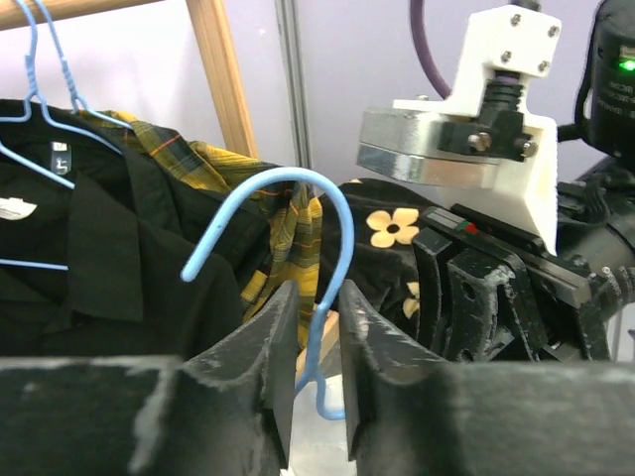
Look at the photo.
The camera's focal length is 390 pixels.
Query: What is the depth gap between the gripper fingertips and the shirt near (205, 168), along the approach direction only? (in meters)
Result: approximately 0.230 m
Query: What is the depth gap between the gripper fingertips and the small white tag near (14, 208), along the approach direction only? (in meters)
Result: approximately 0.156 m
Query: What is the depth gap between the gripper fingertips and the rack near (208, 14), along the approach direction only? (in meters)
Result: approximately 0.406 m
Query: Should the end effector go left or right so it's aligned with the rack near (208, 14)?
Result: left
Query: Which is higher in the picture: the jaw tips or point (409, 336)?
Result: the jaw tips
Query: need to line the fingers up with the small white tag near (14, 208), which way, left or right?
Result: left
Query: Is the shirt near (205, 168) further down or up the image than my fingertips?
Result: up
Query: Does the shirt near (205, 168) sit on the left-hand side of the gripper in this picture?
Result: yep
